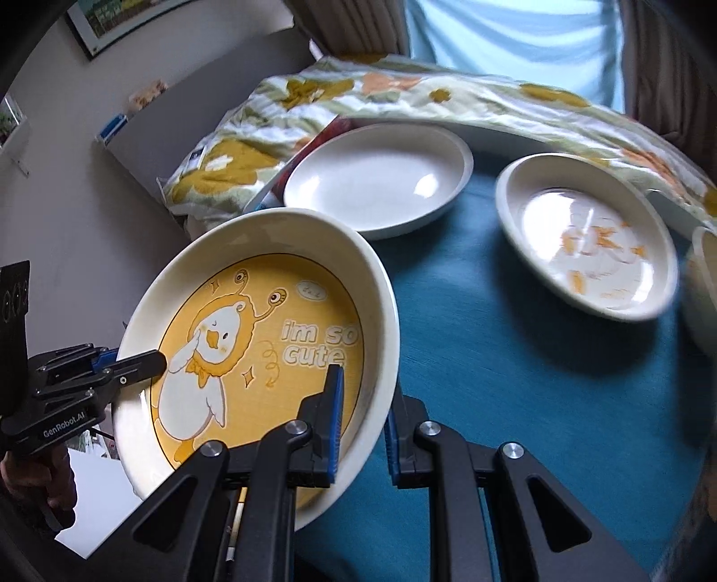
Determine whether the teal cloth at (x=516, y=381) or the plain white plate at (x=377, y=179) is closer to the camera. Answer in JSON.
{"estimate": "teal cloth"}

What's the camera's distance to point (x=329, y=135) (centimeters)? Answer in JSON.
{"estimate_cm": 27.9}

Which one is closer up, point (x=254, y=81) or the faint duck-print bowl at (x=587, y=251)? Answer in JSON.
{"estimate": "faint duck-print bowl at (x=587, y=251)"}

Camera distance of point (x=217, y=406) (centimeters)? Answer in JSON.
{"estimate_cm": 13.3}

